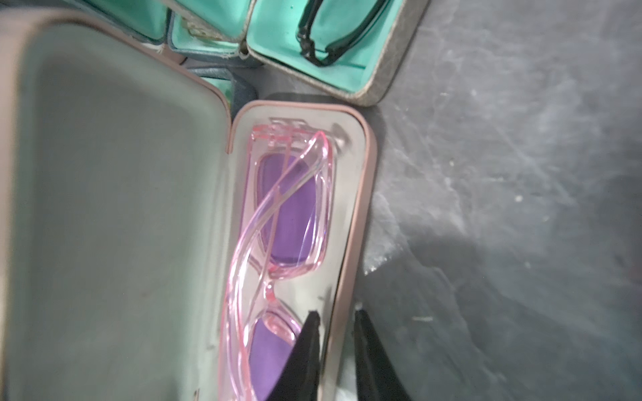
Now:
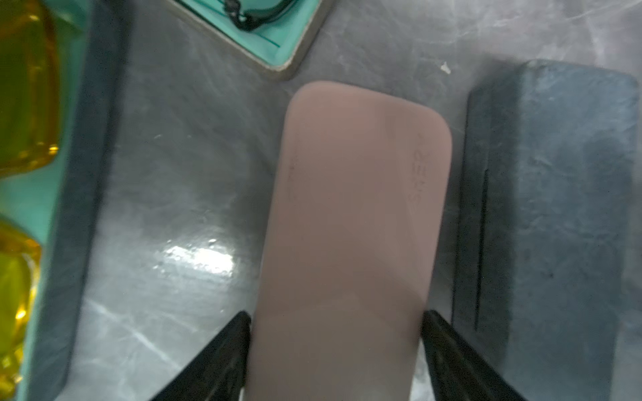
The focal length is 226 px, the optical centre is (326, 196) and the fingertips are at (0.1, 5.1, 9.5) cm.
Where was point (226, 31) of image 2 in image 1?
[310, 73]
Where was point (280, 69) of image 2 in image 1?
[359, 94]
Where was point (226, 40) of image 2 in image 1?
[310, 81]
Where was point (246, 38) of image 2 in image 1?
[328, 72]
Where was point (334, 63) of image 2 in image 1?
[438, 64]
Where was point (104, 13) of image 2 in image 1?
[238, 91]
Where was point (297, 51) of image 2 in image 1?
[379, 68]
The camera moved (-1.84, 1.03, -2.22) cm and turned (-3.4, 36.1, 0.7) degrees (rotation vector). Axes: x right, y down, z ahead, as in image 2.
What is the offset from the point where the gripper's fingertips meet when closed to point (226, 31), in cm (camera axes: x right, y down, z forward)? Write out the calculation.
Match in image 1: (310, 73)
Lens distortion: small
Without the rotation = (310, 73) rotated by (3.4, -36.1, -0.7) degrees = (128, 13)
Disparity in x = 128 - 226 = -98 px
Pixels from centre = 128 - 326 = -198 px
Depth = (focal length * move right - pixels from centre * move ahead) / disparity = (226 * (-1.84) - (-198) * (-2.22)) / (-98) = (-415.84 - 439.56) / (-98) = -855.4 / (-98) = 8.7 cm
Right of the camera ~ -3.9 cm
Down from the camera ~ -6.0 cm
Offset = (right, down, depth) - fingertips = (-3.9, -6.0, 8.7) - (0.1, 5.1, 9.5) = (-4.0, -11.1, -0.8) cm
Between the fingers? no
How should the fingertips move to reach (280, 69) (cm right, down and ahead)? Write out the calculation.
Match in image 1: (359, 94)
Lens distortion: small
Without the rotation = (359, 94) rotated by (3.4, -36.1, -0.7) degrees = (204, 64)
Disparity in x = 204 - 280 = -76 px
Pixels from centre = 204 - 326 = -122 px
Depth = (focal length * move right - pixels from centre * move ahead) / disparity = (226 * (-1.84) - (-122) * (-2.22)) / (-76) = (-415.84 - 270.84) / (-76) = -686.68 / (-76) = 9.0 cm
Right of the camera ~ -1.8 cm
Down from the camera ~ -4.8 cm
Offset = (right, down, depth) - fingertips = (-1.8, -4.8, 9.0) - (0.1, 5.1, 9.5) = (-1.9, -9.9, -0.5) cm
Between the fingers? no
